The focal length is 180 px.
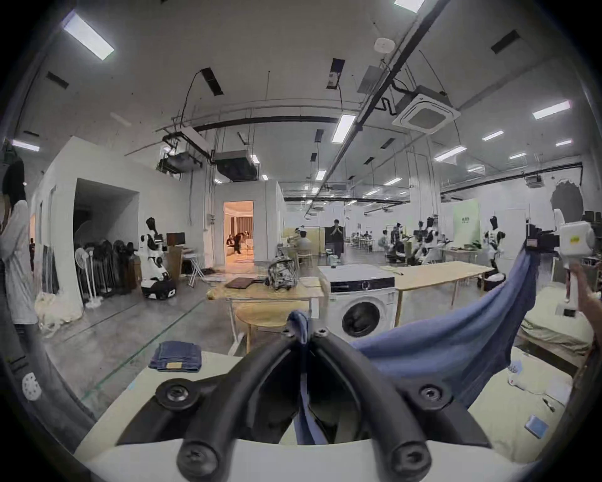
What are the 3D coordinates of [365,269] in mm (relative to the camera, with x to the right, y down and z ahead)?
(631, 276, 1666)

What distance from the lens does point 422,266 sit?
2.075 metres

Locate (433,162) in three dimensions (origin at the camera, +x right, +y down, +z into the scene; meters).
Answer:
(5.249, -3.159, 5.376)

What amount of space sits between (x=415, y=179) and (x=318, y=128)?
4228mm

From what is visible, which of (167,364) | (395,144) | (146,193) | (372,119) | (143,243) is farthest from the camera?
(395,144)

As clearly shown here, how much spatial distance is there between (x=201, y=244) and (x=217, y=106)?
4.537 metres

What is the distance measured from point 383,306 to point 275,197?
5.483m

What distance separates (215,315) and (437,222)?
729.2cm

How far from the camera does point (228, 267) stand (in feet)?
18.545

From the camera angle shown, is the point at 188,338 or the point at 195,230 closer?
the point at 188,338

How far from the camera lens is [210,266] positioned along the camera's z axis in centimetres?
559.9

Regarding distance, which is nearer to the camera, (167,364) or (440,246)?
(167,364)

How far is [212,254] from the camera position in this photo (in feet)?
18.889

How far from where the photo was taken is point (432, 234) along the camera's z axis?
3.538 metres

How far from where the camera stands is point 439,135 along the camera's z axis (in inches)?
194.53

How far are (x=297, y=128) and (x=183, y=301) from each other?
6.694m

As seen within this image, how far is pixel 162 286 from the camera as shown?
2.594 metres

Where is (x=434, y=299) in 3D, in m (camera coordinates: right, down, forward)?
(2.440, 1.060, 2.588)

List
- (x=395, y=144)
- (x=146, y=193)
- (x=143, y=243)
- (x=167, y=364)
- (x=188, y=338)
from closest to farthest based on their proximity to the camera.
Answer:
(x=167, y=364)
(x=188, y=338)
(x=143, y=243)
(x=146, y=193)
(x=395, y=144)

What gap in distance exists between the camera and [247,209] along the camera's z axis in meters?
6.244

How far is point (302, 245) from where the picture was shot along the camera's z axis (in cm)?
576.4

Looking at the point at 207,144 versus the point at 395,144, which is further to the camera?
the point at 395,144

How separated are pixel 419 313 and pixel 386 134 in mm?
6830
